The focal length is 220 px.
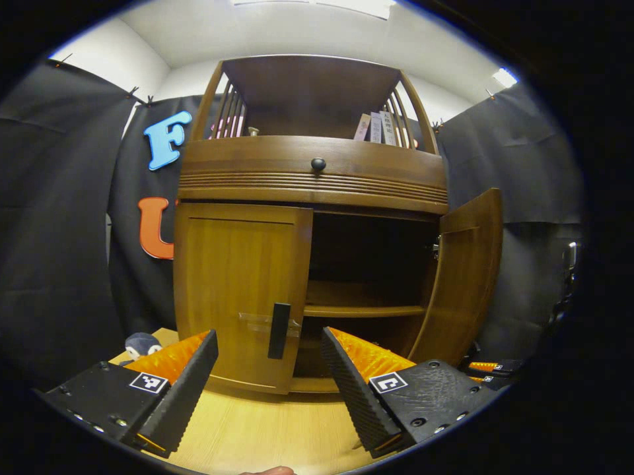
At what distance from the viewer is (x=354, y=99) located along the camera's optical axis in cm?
61.3

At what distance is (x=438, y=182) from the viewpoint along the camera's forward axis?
1.209 feet

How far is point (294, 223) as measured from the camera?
352mm

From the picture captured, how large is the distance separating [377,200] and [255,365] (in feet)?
1.483

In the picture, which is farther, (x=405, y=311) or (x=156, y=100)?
(x=156, y=100)

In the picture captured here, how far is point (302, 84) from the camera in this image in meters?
0.533

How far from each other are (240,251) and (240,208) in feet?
0.274

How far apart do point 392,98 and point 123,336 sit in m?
1.526

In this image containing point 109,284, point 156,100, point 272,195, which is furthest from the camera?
point 156,100

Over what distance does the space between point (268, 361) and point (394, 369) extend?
387mm

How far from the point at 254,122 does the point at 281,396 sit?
41.62 inches

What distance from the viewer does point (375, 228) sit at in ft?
2.095

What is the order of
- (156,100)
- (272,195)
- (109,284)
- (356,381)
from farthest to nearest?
(156,100), (109,284), (272,195), (356,381)

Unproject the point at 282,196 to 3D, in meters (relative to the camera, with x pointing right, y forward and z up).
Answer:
(-0.055, 0.342, 0.078)

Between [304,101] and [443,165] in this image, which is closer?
[443,165]

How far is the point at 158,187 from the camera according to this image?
2.156ft

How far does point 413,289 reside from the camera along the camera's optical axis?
45.6cm

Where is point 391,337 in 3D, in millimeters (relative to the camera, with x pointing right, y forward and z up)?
(222, 507, -310)

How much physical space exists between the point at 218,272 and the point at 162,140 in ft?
2.645

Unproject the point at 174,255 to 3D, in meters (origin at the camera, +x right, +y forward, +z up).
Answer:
(-0.266, 0.330, -0.039)

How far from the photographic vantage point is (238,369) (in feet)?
1.204

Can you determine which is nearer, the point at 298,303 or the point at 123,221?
the point at 298,303

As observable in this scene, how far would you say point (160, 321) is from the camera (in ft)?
2.192
